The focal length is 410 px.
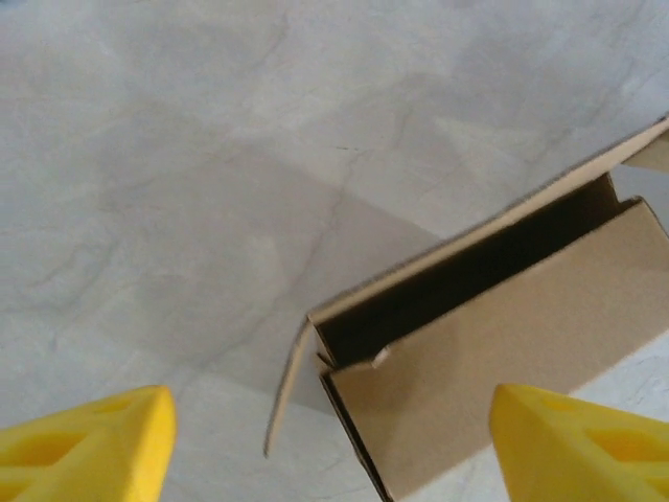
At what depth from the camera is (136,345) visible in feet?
0.959

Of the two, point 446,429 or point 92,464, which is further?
point 446,429

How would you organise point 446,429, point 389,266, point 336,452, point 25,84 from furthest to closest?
point 25,84
point 389,266
point 336,452
point 446,429

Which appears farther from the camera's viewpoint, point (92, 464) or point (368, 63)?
point (368, 63)

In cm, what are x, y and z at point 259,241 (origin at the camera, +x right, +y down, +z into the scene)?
(-5.2, -0.9, 31.4)

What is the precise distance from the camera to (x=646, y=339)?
0.154 metres

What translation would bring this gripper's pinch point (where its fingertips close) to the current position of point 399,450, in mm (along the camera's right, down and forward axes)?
(24, 32, 46)

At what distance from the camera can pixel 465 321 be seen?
148 millimetres

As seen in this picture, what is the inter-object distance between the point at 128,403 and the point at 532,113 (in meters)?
0.376

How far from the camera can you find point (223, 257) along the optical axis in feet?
1.016

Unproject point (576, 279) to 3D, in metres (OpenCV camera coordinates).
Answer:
(0.094, 0.010, 0.155)

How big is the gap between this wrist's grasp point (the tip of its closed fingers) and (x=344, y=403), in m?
0.053

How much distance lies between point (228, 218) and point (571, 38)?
34.8 centimetres

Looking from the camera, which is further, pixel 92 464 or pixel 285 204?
pixel 285 204

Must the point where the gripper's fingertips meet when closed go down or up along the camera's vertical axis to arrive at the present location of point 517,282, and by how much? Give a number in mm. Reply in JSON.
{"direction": "up", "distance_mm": 24}

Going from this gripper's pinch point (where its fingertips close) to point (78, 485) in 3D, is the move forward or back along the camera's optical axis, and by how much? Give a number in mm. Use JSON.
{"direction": "back", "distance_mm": 33}

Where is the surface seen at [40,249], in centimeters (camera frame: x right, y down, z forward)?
(-21.7, -0.2, 30.5)

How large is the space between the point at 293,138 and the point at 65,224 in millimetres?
188

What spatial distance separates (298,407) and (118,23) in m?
0.355

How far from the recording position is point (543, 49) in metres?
0.367

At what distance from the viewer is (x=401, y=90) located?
35.0 centimetres

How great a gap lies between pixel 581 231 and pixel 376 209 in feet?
0.573

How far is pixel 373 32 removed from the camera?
0.363 m

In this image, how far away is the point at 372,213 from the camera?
1.060ft

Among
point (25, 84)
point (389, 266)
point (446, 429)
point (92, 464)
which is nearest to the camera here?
point (92, 464)

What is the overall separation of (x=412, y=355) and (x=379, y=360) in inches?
0.47

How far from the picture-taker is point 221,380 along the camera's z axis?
289mm
